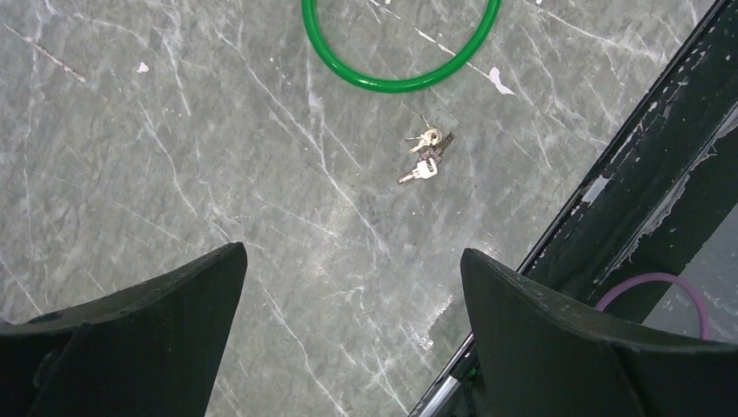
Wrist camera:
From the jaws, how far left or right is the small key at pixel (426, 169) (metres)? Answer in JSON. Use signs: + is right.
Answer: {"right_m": 0.062}
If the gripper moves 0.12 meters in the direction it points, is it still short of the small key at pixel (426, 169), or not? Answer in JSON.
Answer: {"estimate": true}
